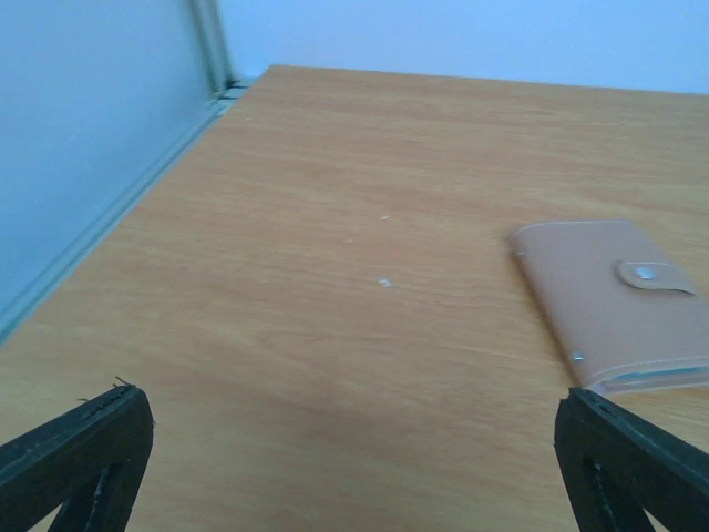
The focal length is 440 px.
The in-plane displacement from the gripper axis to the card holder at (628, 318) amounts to 13.5 cm to the right and 4.6 cm down.
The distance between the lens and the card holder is 21.3 cm.
